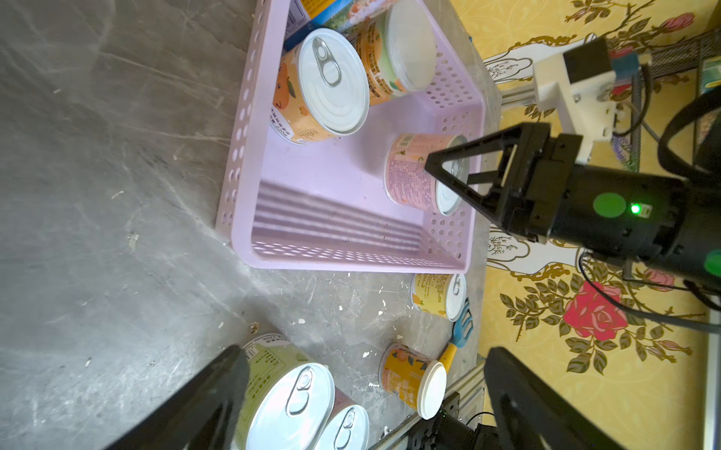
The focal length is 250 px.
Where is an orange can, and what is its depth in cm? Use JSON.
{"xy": [411, 375], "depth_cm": 33.4}
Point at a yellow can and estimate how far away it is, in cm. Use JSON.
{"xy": [439, 291], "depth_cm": 38.4}
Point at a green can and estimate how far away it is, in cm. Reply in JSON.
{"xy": [286, 408], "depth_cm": 18.7}
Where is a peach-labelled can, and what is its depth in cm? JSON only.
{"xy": [414, 189], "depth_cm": 25.2}
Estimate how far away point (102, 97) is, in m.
0.153
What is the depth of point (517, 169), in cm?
16.9
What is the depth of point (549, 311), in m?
0.652
